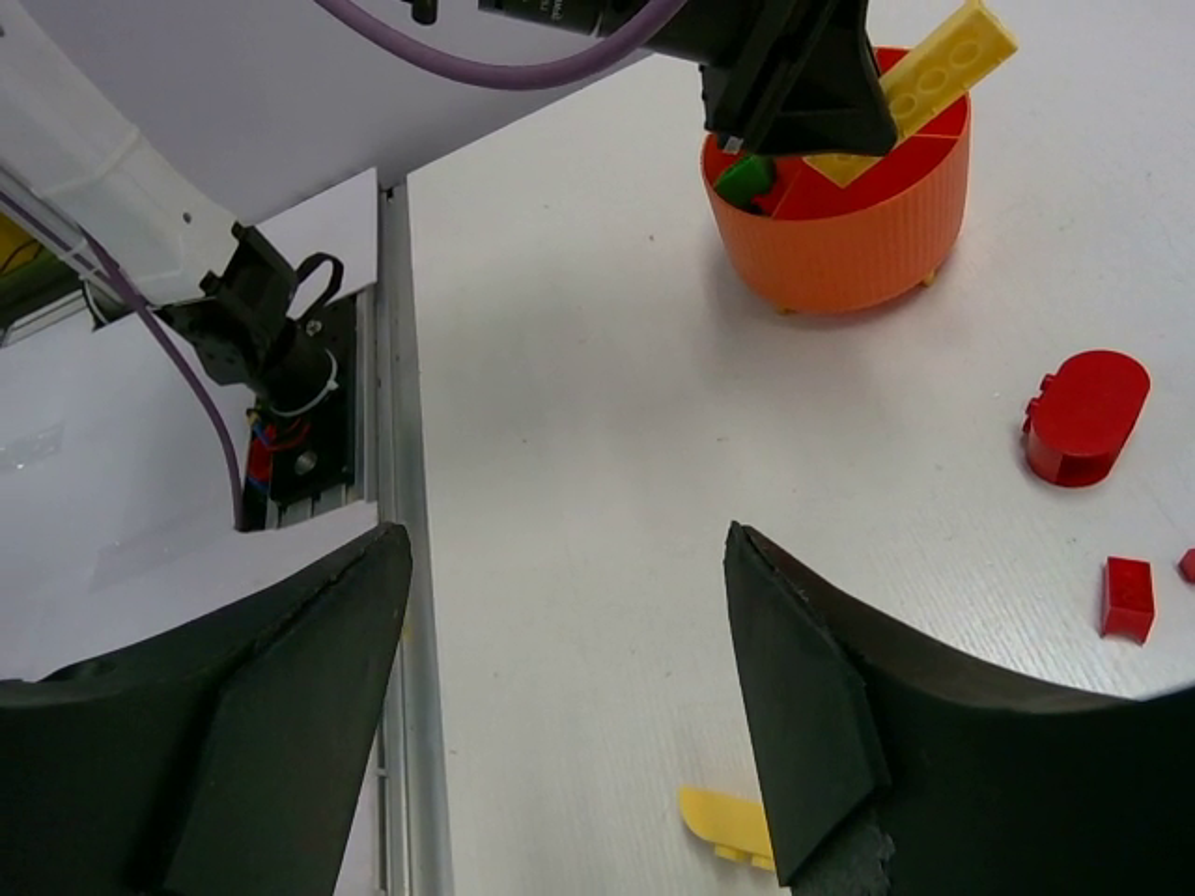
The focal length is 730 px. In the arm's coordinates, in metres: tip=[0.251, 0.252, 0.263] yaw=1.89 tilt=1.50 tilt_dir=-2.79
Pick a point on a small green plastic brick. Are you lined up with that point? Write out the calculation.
Small green plastic brick: pixel (749, 178)
Spot straight below the gripper: (758, 783)
Gap right in the picture ≈ 0.046 m
Gap up in the picture ≈ 0.315 m
Picture right, in the arm's axes = (cos(yaw), sin(yaw)) = (cos(1.89), sin(1.89)) = (-0.314, 0.949)
Picture up, in the arm's axes = (-sin(yaw), cos(yaw)) = (-0.949, -0.314)
Move = gap right × picture right + gap up × picture up = 0.046 × (-0.314, 0.949) + 0.315 × (-0.949, -0.314) = (-0.313, -0.055) m
New position = tip + move = (0.251, 0.252) + (-0.313, -0.055) = (-0.062, 0.197) m
Distance to move = √((-0.313)² + (-0.055)²) = 0.318 m
Lined up (within 0.02 m)? 0.318 ≥ 0.02, so no
